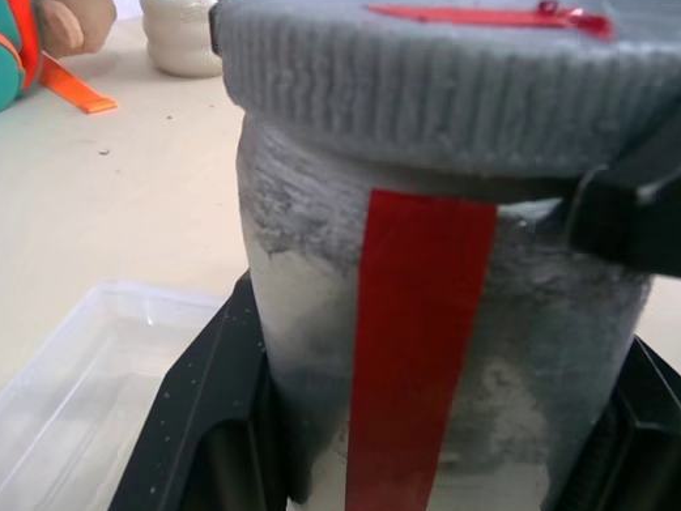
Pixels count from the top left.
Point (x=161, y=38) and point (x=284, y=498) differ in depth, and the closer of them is point (x=284, y=498).
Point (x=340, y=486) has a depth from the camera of 6.4 centimetres.
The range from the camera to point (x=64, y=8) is 45.2 centimetres.
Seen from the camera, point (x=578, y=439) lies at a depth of 6.0 centimetres.
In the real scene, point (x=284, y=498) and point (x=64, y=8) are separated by 51.3 centimetres, point to point.
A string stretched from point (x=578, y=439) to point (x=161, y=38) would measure 50.7 centimetres.
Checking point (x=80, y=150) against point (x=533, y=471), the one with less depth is point (x=533, y=471).
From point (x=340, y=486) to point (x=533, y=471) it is 2.3 centimetres.
